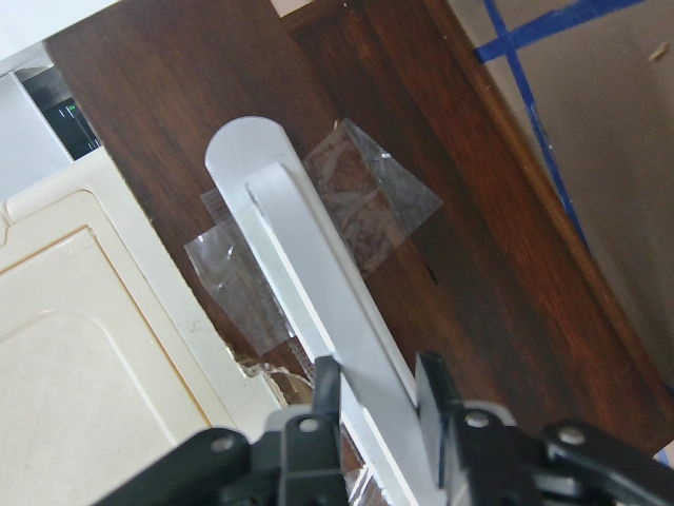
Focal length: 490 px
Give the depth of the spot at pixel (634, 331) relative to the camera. 30.4 centimeters from the camera.
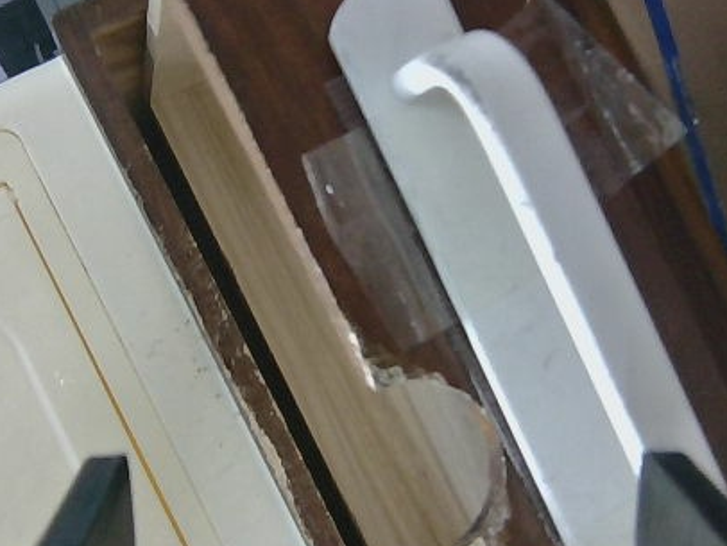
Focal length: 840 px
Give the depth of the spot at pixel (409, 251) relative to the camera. 18.8 centimeters from the camera.
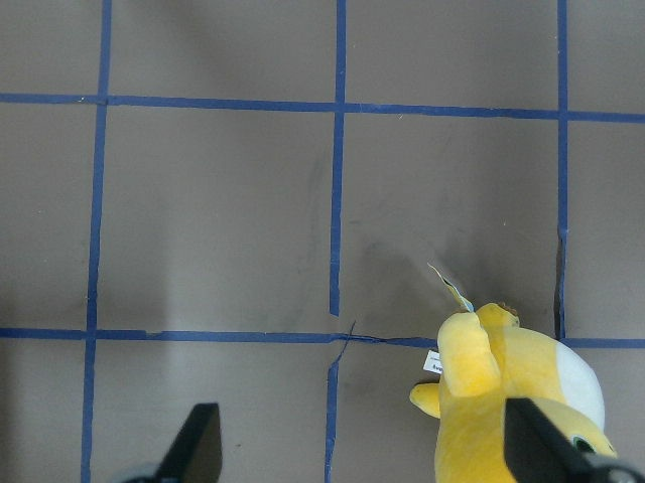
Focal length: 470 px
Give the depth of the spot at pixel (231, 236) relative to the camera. 47.3 centimeters from the camera.
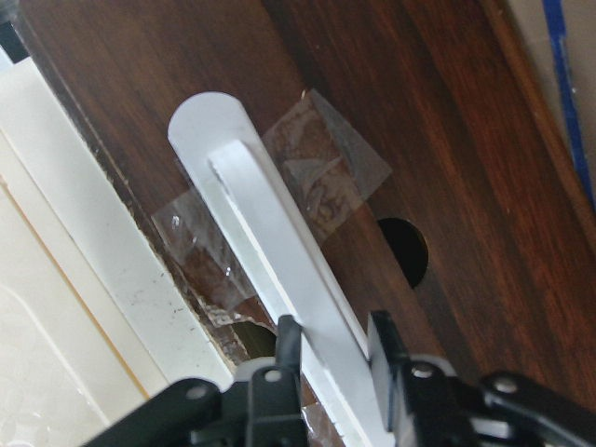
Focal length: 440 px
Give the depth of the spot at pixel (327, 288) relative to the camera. 15.2 centimeters from the camera.
